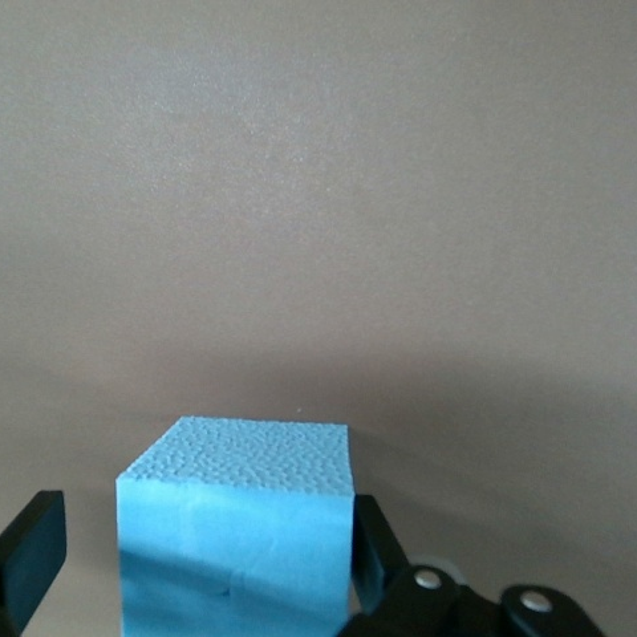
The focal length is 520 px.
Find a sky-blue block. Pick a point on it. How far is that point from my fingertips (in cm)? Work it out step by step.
Where the fingertips would meet: at (211, 507), depth ≈ 16.4 cm
Sky-blue block: at (236, 507), depth ≈ 12.3 cm
Ahead = object depth - fingertip depth = 12.3 - 16.4 = -4.1 cm
Right of the fingertips ≈ 0.9 cm
Down from the fingertips ≈ -1.5 cm
Straight-line distance = √(ahead² + right² + down²) = √((-4.1)² + 0.9² + (-1.5)²) = 4.5 cm
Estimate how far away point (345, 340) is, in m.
0.167
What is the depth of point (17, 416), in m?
0.187
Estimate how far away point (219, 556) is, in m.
0.125
